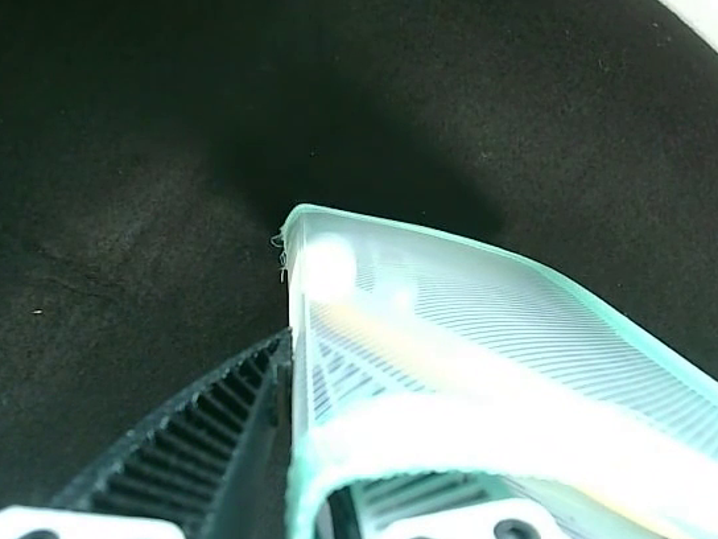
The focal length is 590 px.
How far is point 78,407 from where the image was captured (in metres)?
0.203

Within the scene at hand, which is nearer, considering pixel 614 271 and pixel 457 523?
pixel 457 523

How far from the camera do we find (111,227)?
196 mm

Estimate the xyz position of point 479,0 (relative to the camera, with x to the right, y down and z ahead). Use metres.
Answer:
(0.041, -0.091, 0.202)

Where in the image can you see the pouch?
(483, 342)

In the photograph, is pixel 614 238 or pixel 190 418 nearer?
pixel 190 418

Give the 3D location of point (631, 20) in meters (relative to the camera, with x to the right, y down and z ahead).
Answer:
(0.096, -0.087, 0.210)

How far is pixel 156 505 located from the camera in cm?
8.4

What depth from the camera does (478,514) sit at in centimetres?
7.7

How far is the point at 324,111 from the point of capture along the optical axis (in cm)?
20.0

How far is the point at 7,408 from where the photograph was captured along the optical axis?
0.200 meters

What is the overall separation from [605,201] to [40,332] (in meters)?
0.201

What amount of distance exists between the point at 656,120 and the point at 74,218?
204 millimetres

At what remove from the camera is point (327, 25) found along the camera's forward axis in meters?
0.196

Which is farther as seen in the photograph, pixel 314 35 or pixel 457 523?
pixel 314 35

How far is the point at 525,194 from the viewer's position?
0.214 m

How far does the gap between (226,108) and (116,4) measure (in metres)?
0.046

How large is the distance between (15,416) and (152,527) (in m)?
0.157
